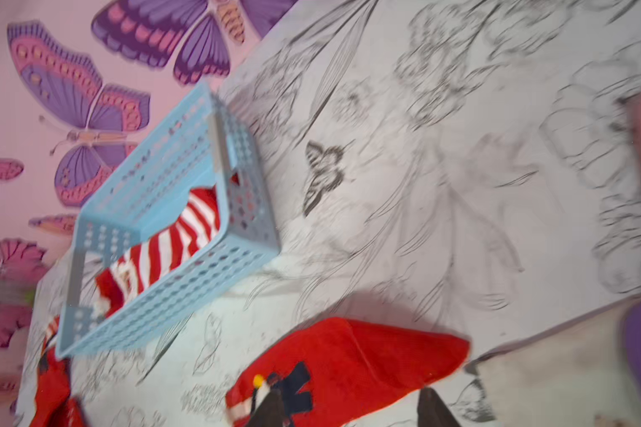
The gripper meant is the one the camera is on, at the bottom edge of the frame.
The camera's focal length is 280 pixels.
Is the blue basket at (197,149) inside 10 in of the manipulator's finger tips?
No.
